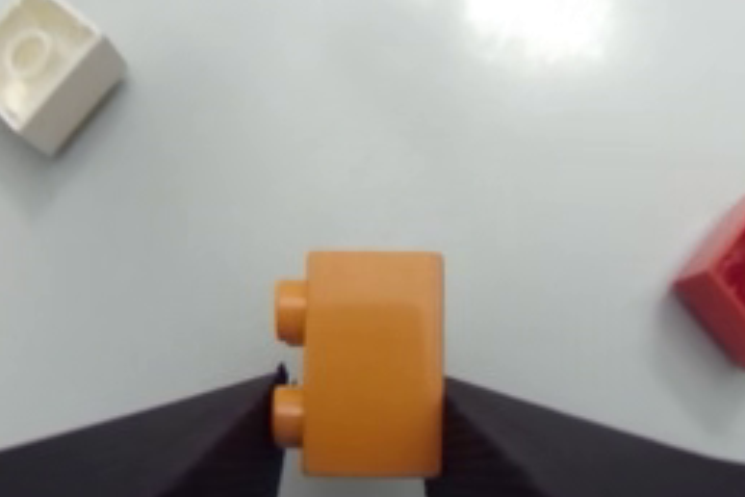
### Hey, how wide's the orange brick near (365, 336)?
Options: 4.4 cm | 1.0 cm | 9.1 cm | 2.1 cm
2.1 cm

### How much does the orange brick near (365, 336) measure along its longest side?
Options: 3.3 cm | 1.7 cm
3.3 cm

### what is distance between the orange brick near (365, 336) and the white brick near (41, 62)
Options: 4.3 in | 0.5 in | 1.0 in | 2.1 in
4.3 in

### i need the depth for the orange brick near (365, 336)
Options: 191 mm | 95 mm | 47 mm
95 mm

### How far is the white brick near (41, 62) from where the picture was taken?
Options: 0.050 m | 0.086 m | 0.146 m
0.146 m

